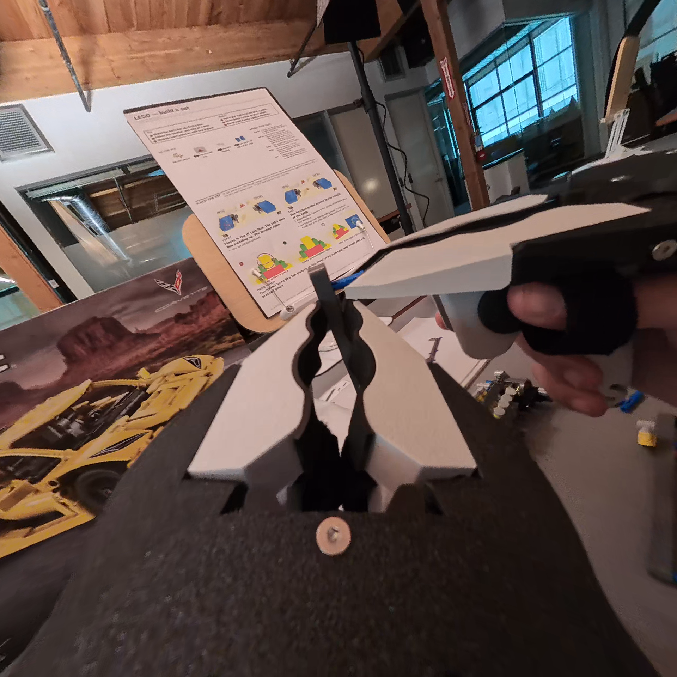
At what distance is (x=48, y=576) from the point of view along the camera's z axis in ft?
0.894

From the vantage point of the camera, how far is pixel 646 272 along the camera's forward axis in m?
0.096

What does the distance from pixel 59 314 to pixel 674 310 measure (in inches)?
17.40

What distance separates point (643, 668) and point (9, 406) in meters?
0.413

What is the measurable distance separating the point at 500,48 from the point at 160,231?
635.8cm

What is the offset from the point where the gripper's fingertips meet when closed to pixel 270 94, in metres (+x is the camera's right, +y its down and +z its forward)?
(-0.143, -0.497, 0.443)

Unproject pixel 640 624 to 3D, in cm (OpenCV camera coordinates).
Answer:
(14.1, 13.3, 13.2)

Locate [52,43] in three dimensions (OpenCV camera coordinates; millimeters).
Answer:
(-2645, -2727, 2629)

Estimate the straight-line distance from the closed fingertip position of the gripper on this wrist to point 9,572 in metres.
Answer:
0.387

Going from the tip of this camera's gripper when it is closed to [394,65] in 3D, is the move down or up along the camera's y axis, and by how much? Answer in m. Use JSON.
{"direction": "up", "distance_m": 4.406}

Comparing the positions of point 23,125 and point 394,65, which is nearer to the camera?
point 23,125

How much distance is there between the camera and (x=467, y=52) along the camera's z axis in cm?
448.0

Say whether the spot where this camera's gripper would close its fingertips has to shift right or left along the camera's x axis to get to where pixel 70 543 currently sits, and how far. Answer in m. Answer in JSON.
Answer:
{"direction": "left", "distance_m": 0.267}

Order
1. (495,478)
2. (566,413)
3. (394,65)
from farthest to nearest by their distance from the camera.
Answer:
1. (394,65)
2. (566,413)
3. (495,478)

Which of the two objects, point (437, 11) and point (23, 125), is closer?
point (23, 125)

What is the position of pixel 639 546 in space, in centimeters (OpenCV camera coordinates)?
(16.4, 11.3, 15.5)

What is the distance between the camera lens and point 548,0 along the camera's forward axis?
14.378 feet

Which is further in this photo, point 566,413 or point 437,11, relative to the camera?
point 437,11

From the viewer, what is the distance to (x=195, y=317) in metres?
0.374

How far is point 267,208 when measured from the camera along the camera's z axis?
50.9 cm

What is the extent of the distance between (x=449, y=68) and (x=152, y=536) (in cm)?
500.5

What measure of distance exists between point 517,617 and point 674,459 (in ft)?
0.761

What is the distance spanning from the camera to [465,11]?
13.819ft

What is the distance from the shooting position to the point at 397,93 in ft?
15.413

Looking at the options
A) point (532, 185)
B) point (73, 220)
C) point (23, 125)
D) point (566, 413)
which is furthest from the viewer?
point (532, 185)

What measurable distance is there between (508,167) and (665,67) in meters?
1.688

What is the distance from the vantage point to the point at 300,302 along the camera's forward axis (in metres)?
0.461
